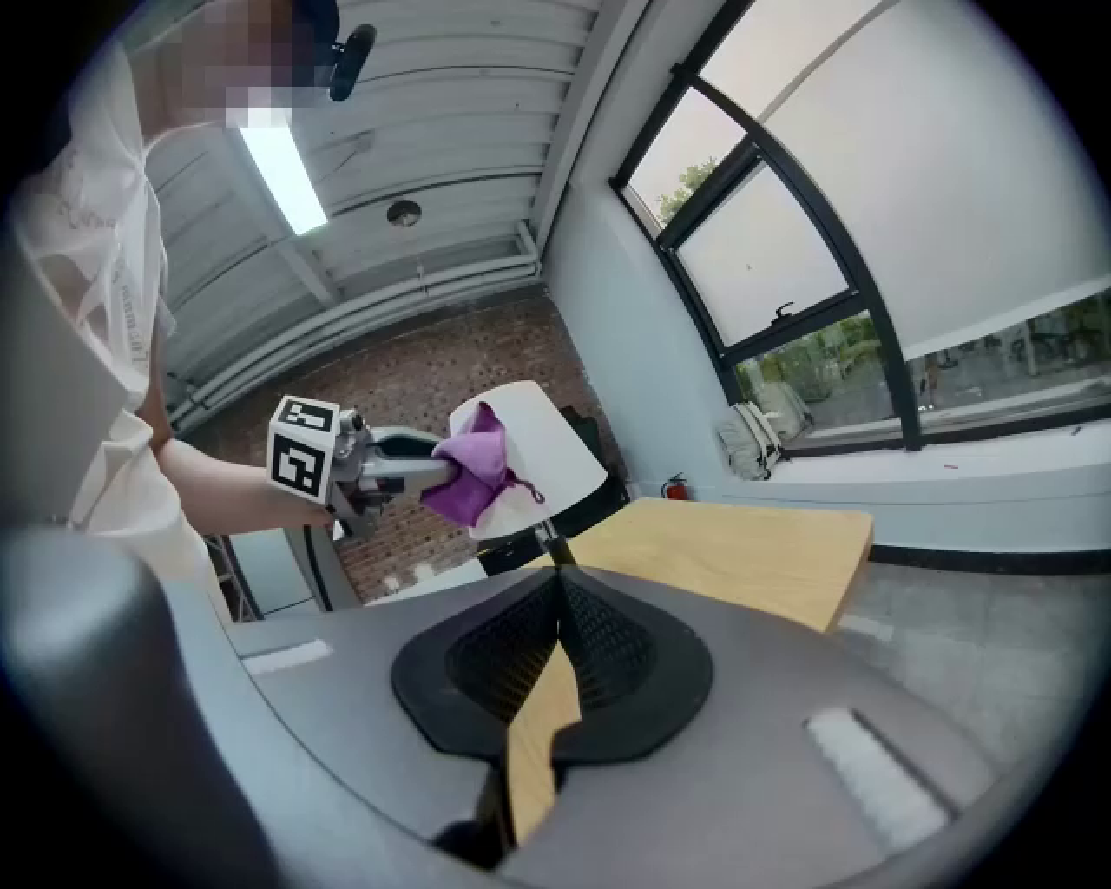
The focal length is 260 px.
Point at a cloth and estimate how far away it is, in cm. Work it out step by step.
Location: (467, 480)
Edges: (447, 439), (489, 506)
Size in pixels = sqrt((489 - 447)**2 + (506 - 439)**2) = 79 px
Physical size ~ 9.0 cm
Distance = focal length * physical size / size in pixels = 260 * 9.0 / 79 = 29.6 cm
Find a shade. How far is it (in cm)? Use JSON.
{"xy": [544, 450], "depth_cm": 30.8}
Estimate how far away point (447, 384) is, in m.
2.129
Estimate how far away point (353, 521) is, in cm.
24.2
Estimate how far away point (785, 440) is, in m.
1.290
